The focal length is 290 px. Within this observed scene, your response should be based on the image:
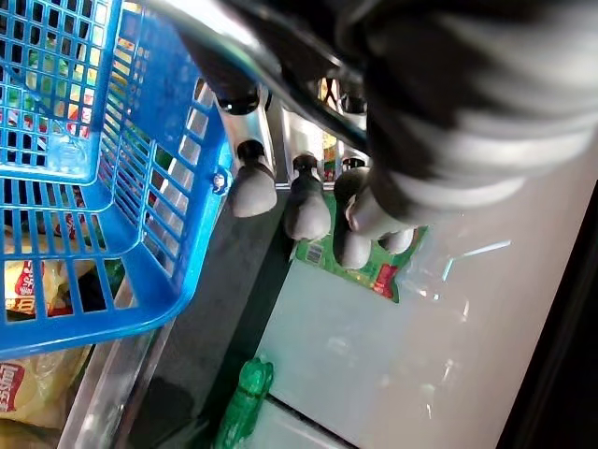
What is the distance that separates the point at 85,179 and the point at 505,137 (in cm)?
38.5

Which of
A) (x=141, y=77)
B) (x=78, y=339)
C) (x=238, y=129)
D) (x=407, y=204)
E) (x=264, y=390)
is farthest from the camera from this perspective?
(x=264, y=390)

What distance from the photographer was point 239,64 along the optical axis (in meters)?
0.072

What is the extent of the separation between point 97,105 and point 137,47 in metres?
0.093

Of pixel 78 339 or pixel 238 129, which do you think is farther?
pixel 78 339

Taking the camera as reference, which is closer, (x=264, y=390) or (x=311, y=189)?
(x=311, y=189)

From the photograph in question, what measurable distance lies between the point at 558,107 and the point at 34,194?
391 mm

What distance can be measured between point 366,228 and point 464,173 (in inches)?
1.76

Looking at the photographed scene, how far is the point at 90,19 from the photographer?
268 mm

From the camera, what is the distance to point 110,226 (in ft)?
0.916

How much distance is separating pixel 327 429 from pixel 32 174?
536 millimetres

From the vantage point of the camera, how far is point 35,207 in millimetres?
271

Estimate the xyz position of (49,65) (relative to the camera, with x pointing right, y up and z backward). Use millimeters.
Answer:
(-244, 167, -275)

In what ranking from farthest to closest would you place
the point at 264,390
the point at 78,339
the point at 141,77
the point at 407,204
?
the point at 264,390
the point at 141,77
the point at 78,339
the point at 407,204

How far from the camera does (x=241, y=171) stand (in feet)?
0.386

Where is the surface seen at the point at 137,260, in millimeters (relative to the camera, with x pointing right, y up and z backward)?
(-141, -16, -246)

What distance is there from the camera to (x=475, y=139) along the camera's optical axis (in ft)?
0.179

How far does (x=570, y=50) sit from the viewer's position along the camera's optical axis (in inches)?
1.67

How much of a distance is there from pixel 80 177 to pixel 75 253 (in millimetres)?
123

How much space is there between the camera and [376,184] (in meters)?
0.081

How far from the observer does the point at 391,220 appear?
8.9cm

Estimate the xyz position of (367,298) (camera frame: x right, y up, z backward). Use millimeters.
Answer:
(112, -104, -528)
